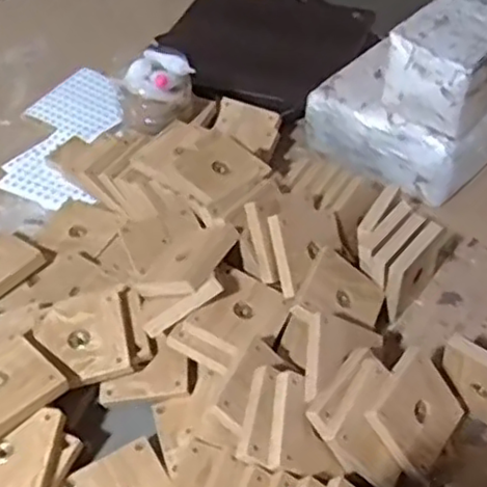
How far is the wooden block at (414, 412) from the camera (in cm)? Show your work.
Opposite edges: (409, 348), (419, 476)
Real span ~ 11.4 cm
Span in pixels = sqrt((419 - 409)**2 + (476 - 348)**2) = 128 px
Focal length ~ 700 px
Depth = focal length * real span / span in pixels = 700 * 11.4 / 128 = 62.3 cm
